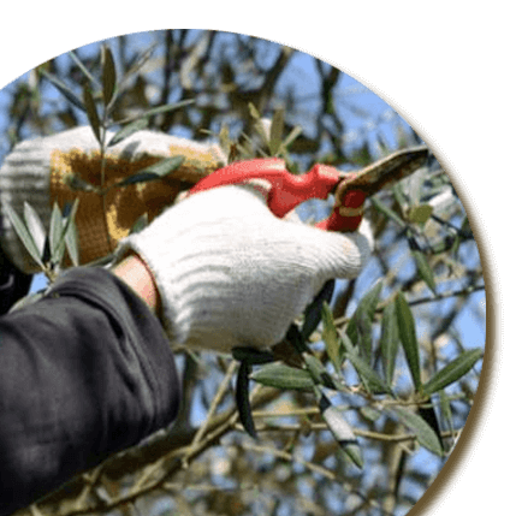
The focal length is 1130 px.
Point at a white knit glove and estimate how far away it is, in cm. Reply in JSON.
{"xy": [238, 267], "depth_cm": 83.6}
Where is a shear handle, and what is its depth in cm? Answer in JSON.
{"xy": [289, 188], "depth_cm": 88.3}
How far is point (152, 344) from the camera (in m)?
0.716
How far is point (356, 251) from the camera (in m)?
0.881
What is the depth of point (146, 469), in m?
1.292
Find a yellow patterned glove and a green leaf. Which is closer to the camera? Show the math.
Yellow patterned glove: pixel (83, 160), depth: about 99.5 cm
Green leaf: pixel (409, 338), depth: about 79.1 cm
Comparison: 79.1 < 99.5
Closer to the camera: green leaf
